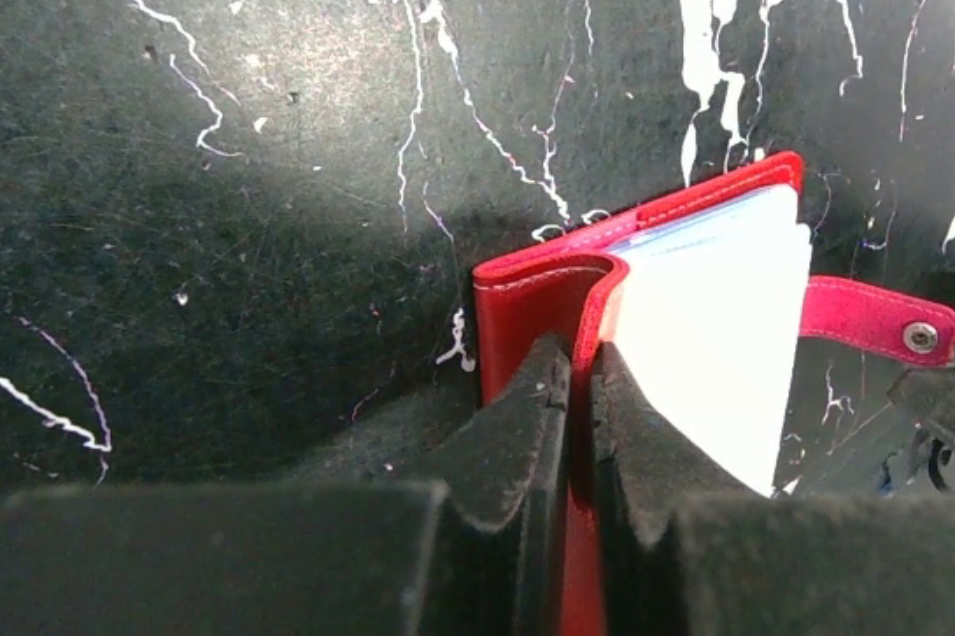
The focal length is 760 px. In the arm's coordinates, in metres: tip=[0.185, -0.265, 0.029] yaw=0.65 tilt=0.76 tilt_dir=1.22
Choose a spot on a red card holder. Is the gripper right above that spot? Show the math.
Red card holder: pixel (544, 288)
Spot straight below the gripper: (521, 314)
Gap right in the image ≈ -0.002 m
Gap up in the image ≈ 0.011 m
Image right, in the arm's axes = (cos(yaw), sin(yaw)) = (cos(0.65), sin(0.65)) = (0.796, 0.605)
Image up, in the arm's axes = (-sin(yaw), cos(yaw)) = (-0.605, 0.796)
Move = gap right * image right + gap up * image up = -0.002 * (0.796, 0.605) + 0.011 * (-0.605, 0.796) = (-0.008, 0.008) m
Goal = tip + move = (0.185, -0.265) + (-0.008, 0.008) = (0.177, -0.257) m
Distance to move = sqrt((-0.008)^2 + 0.008^2) = 0.011 m
Lined up (within 0.02 m)? 0.011 < 0.02, so yes
